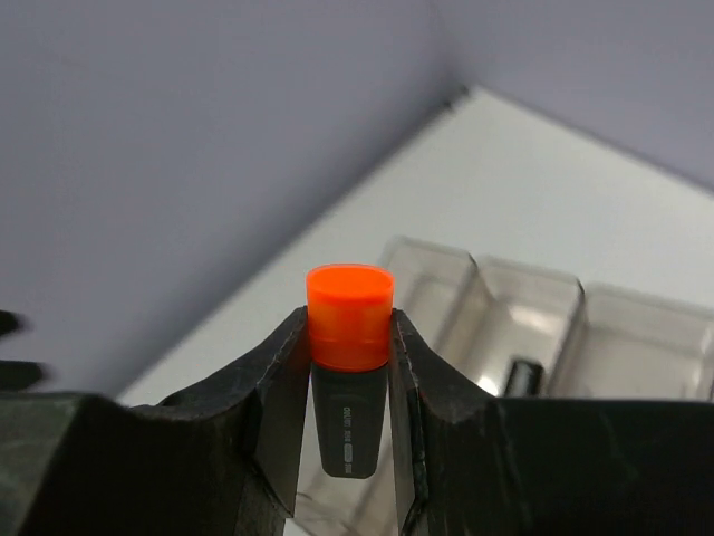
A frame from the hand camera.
Input: Is the orange marker at (349,373) farther from the camera than the surface at (428,105)?
Output: No
Input: Is the surface at (299,354) farther from the camera than the surface at (20,344)?
Output: No
Input: Is the surface at (415,31) farther from the camera than the surface at (115,154)?
Output: Yes
